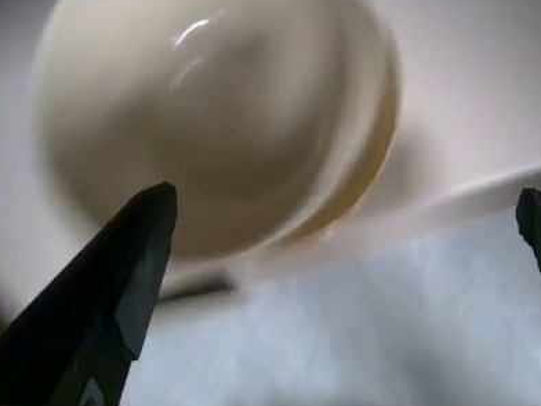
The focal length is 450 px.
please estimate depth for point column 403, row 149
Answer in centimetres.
The depth is 21.2 centimetres.
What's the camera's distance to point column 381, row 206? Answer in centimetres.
Estimated at 21.4 centimetres.
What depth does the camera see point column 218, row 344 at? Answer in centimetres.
The depth is 69.9 centimetres.
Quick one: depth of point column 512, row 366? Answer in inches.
Roughly 21.0 inches.
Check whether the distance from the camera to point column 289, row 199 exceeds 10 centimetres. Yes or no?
Yes
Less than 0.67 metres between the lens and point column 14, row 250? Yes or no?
Yes
